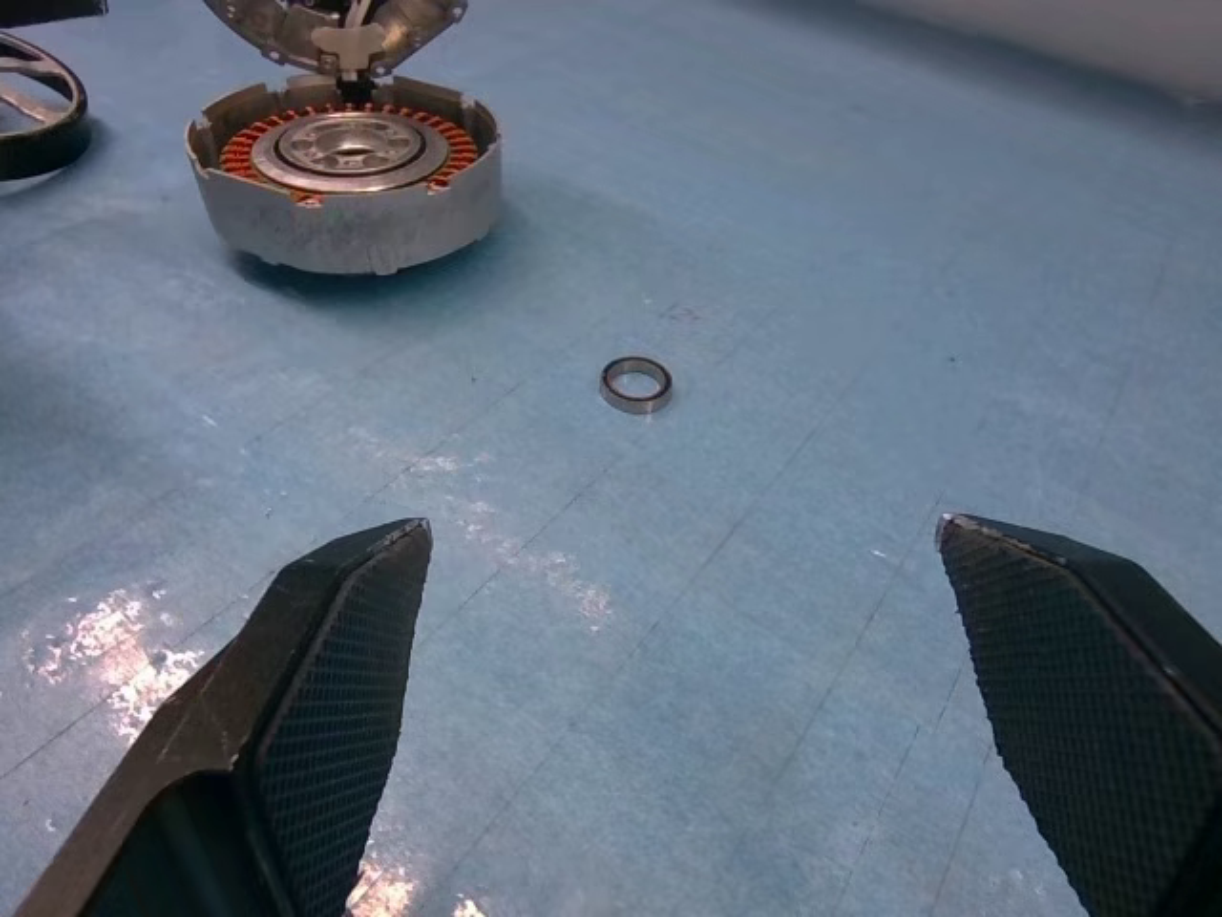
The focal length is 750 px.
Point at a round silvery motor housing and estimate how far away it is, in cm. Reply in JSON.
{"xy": [319, 182], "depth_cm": 22.9}
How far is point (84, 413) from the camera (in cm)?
19.3
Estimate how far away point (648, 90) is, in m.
0.37
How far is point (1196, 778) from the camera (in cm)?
6.0
